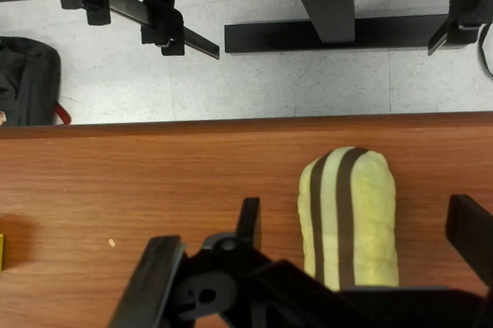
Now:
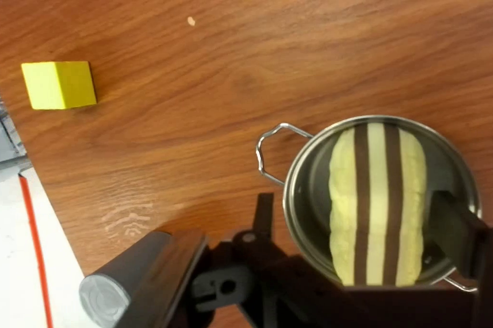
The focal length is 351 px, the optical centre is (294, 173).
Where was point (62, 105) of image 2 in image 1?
out of view
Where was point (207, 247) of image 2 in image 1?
on the gripper
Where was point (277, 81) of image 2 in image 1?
hidden
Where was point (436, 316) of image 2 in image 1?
on the gripper
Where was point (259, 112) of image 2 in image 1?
out of view
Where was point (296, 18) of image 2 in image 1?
hidden
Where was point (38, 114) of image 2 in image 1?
out of view
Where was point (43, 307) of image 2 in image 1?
out of view
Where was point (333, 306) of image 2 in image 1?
on the gripper
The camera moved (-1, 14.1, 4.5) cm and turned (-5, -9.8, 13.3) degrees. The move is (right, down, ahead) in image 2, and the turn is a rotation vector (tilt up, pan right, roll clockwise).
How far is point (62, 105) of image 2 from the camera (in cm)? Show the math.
Match in image 1: out of view, so can't triangulate
Depth ≈ 22.9 cm
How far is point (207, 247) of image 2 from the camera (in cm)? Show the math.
Match in image 1: it moves with the camera, so can't triangulate
Depth ≈ 11.4 cm
